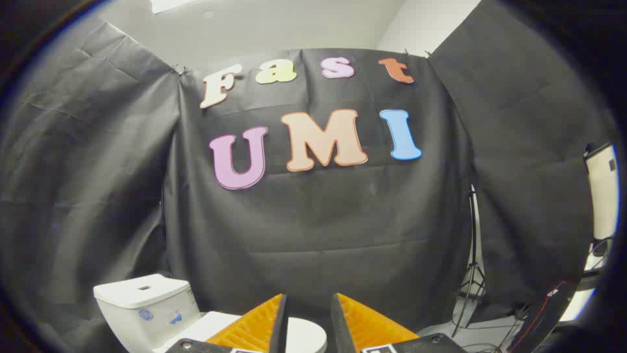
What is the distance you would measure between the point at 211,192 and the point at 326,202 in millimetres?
509

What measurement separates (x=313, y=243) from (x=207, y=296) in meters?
0.577

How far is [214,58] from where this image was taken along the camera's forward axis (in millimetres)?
1215

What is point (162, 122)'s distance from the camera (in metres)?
0.940

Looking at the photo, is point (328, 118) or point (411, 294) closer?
point (411, 294)

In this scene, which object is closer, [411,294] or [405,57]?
[411,294]

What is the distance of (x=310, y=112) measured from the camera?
0.982 meters

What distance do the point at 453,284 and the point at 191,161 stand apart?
149.0 centimetres

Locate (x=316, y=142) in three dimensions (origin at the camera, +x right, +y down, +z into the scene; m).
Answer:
(0.014, -0.171, 0.919)

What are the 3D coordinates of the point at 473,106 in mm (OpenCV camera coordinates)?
(943, -526, 908)

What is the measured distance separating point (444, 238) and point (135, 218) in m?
1.394

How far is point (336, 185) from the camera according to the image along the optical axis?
86.1cm

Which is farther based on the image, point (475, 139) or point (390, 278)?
point (475, 139)

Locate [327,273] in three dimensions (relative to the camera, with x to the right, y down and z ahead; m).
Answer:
(0.057, 0.432, 0.734)

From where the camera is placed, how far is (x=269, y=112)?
3.222ft

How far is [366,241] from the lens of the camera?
78.3 cm

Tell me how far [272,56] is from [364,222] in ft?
4.181

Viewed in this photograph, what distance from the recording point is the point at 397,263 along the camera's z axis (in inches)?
29.57

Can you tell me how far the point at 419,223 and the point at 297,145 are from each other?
661mm

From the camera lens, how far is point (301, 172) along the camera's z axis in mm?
877

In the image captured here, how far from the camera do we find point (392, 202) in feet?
2.764
